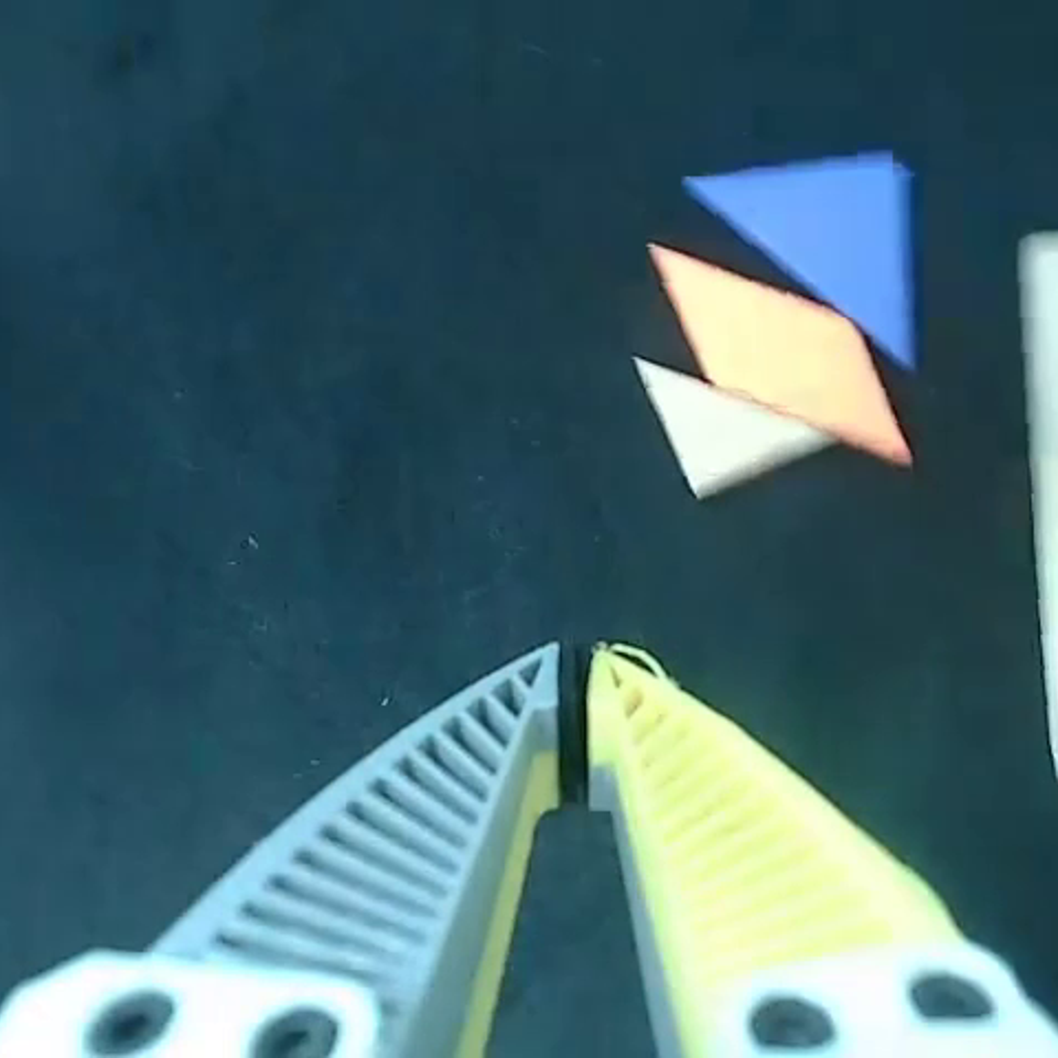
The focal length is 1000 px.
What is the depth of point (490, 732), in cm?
11.3
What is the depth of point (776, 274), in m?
0.236
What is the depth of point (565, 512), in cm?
24.6
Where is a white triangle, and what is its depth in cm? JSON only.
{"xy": [717, 433], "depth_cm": 23.9}
